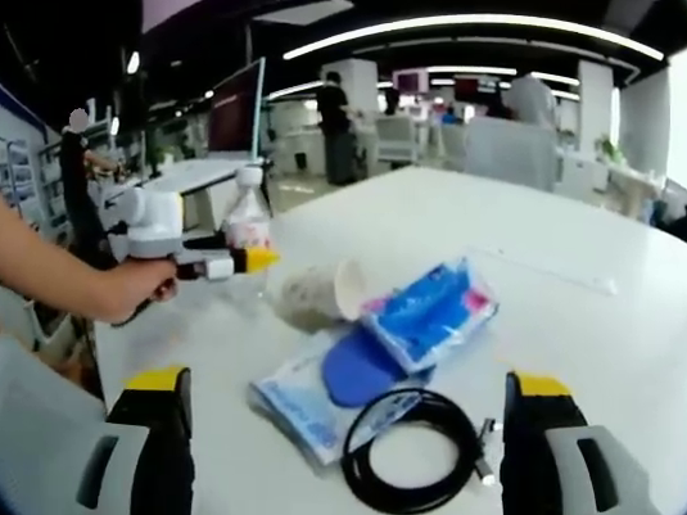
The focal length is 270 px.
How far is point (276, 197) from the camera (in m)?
3.683
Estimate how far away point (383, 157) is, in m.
2.996
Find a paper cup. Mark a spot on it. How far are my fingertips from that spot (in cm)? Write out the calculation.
Where the fingertips would meet: at (366, 364), depth ≈ 12.8 cm
Paper cup: at (329, 290), depth ≈ 27.4 cm
Ahead = object depth - fingertip depth = 27.4 - 12.8 = 14.6 cm
Right of the fingertips ≈ -2.6 cm
Down from the fingertips ≈ -1.7 cm
Straight-line distance = √(ahead² + right² + down²) = √(14.6² + (-2.6)² + (-1.7)²) = 14.9 cm
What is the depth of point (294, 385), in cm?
22.9
